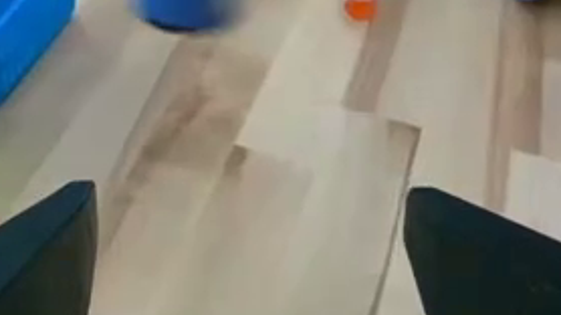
**Question:** Distance between the spot at pixel [241, 198] and the spot at pixel [467, 17] please
Give it in millimeters.
**Answer:** 190

**Question:** Distance between the spot at pixel [5, 279] and the spot at pixel [140, 233] please
Give it in millimeters.
**Answer:** 238

**Question:** Distance between the spot at pixel [511, 223] and the spot at pixel [352, 23] please
Give it in millimeters.
**Answer:** 316

**Question:** distance from camera to the spot at pixel [467, 17], in millimeters?
**Answer:** 406

